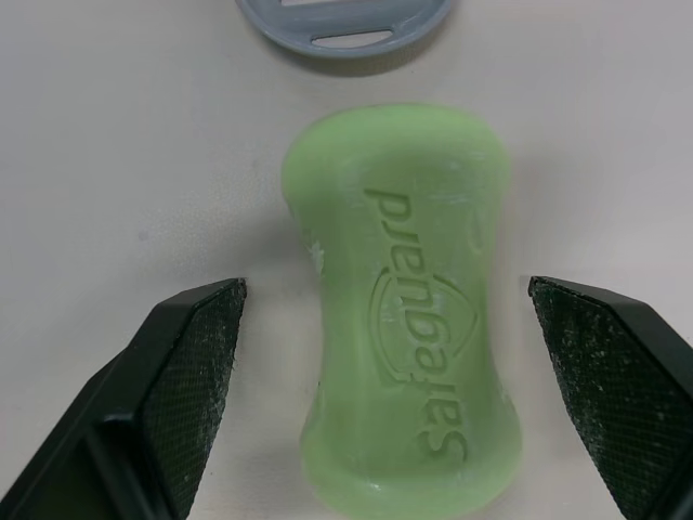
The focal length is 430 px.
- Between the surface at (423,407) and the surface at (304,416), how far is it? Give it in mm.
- 34 mm
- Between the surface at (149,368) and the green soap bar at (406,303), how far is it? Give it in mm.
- 45 mm
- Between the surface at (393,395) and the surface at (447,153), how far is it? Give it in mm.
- 48 mm
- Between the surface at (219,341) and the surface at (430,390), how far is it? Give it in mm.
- 43 mm
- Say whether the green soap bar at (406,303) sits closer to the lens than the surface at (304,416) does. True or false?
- True
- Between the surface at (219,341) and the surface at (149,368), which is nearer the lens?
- The surface at (149,368)
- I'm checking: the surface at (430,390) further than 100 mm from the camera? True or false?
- False
